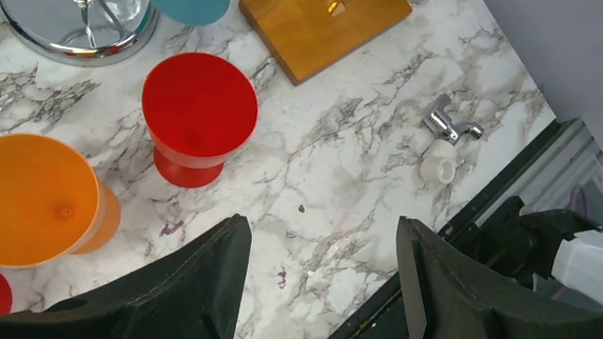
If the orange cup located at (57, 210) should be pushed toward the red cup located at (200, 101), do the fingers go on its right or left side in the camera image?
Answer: left
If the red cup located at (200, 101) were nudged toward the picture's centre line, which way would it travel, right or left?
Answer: right
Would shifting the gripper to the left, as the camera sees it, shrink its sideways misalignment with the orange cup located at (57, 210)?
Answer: yes
